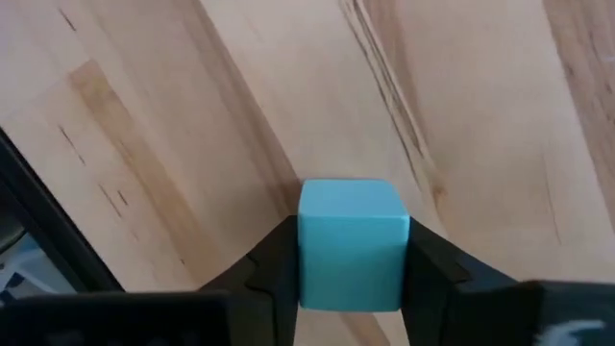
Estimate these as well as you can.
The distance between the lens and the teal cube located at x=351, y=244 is 8 cm.
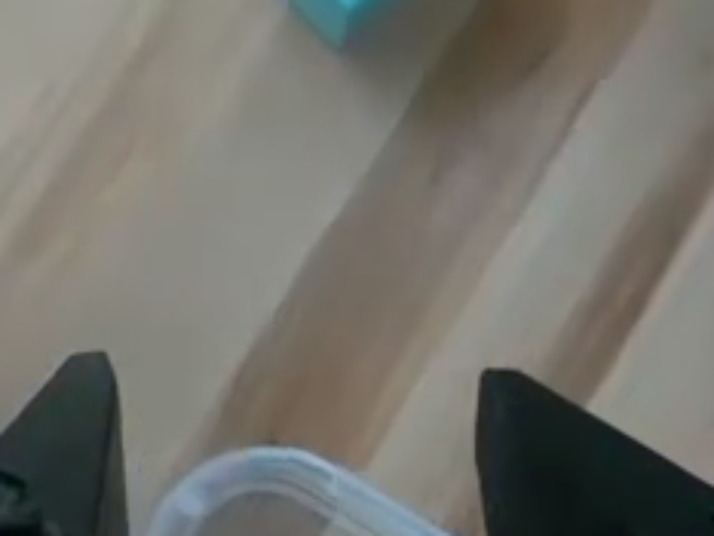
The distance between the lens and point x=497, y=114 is 29 cm.
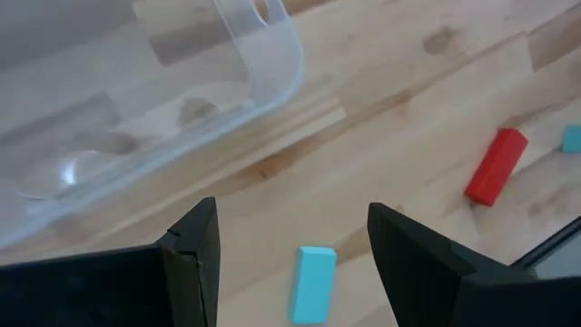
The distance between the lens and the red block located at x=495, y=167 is 27 cm.
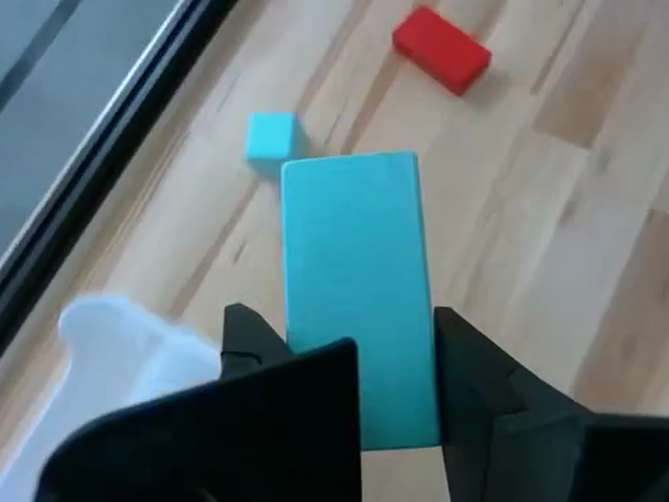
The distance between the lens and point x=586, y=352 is 23 cm.
